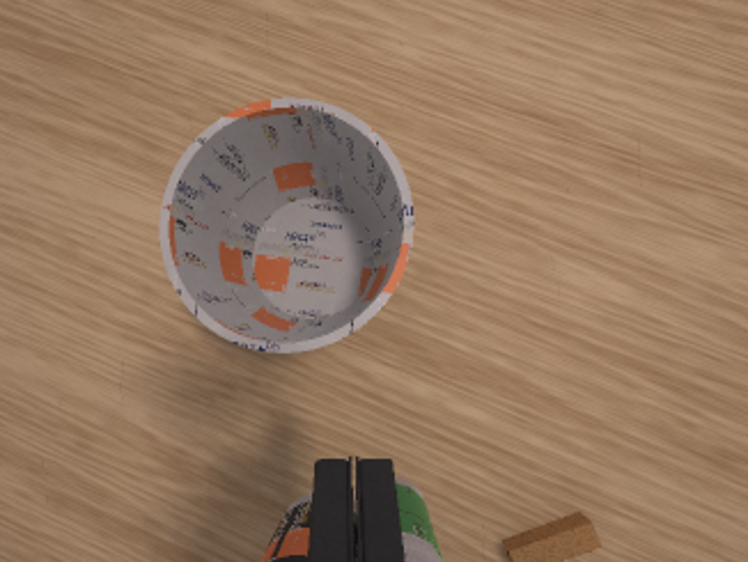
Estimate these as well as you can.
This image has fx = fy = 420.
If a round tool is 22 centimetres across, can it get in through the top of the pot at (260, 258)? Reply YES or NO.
NO.
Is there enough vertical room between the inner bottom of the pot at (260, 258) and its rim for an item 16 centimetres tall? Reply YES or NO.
NO.
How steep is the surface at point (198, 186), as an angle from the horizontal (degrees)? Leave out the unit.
88
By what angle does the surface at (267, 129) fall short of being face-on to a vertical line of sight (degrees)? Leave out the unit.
88
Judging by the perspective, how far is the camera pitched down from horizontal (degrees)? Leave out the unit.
83
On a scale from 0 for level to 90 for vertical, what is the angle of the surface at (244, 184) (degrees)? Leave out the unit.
80
